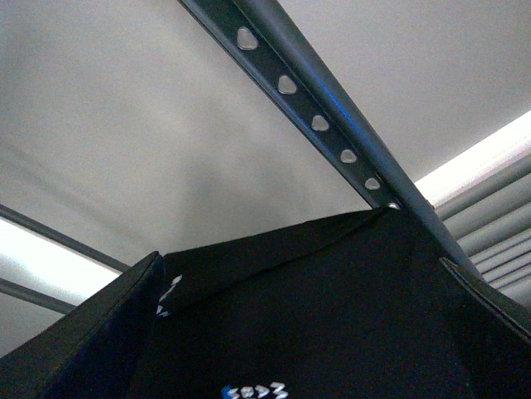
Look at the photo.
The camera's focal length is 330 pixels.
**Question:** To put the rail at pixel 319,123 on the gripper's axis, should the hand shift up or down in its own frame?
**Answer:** Down.

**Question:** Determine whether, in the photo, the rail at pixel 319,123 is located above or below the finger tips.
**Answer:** Above.

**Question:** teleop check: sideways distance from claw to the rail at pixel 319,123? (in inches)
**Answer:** Right 1.8 inches.

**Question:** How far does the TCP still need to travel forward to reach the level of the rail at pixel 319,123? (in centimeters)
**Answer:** About 24.8 centimeters.

